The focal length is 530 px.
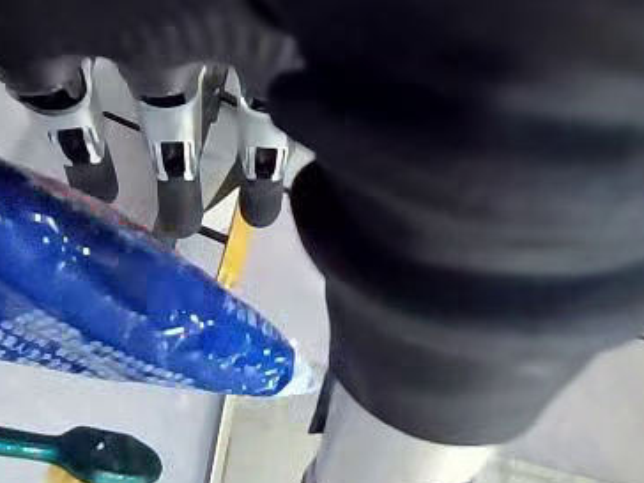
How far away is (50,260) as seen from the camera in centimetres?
8.1

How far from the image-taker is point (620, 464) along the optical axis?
56.2cm

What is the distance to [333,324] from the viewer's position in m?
0.096

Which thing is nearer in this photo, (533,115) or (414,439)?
(533,115)

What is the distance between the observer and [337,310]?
0.090 m

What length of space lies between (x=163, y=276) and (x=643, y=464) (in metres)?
0.636

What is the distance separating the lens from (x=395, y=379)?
8.7 centimetres

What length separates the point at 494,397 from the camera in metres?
0.086

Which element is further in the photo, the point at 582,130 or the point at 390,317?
the point at 390,317

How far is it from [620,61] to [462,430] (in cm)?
6.3

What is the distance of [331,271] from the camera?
0.275 feet

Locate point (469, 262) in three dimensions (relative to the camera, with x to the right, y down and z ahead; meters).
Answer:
(0.019, 0.003, 0.073)

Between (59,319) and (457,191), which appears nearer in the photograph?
(457,191)

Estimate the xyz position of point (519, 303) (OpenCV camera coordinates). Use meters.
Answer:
(0.026, 0.009, 0.076)

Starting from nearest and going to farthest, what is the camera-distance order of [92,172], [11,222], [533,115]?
[533,115] < [11,222] < [92,172]

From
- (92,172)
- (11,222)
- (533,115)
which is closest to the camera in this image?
(533,115)

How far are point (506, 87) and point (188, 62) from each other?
4.6 cm

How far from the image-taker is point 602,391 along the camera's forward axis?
0.583 meters

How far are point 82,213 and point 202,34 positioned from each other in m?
0.037

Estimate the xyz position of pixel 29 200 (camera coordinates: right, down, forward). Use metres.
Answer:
(-0.046, -0.006, 0.080)

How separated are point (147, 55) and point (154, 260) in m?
0.035

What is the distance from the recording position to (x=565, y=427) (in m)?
0.544
